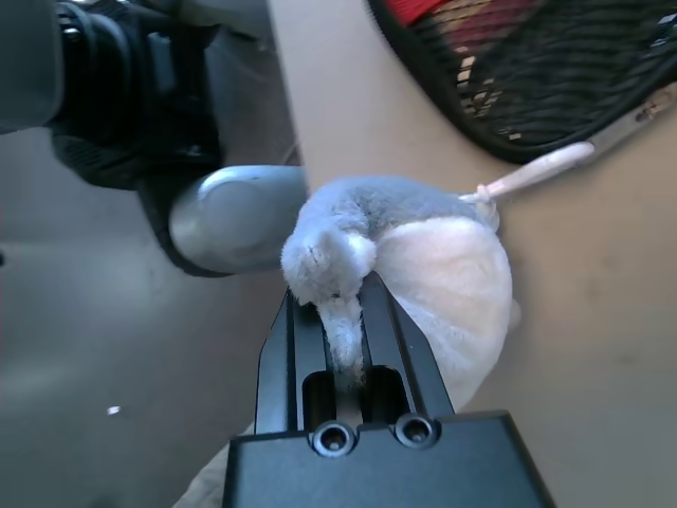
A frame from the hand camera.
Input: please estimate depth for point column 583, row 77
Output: 17.1 centimeters
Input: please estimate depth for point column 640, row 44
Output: 16.2 centimeters
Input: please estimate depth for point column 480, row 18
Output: 18.6 centimeters
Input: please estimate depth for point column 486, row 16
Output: 18.5 centimeters
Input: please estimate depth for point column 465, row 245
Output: 13.6 centimeters
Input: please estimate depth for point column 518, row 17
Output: 17.9 centimeters
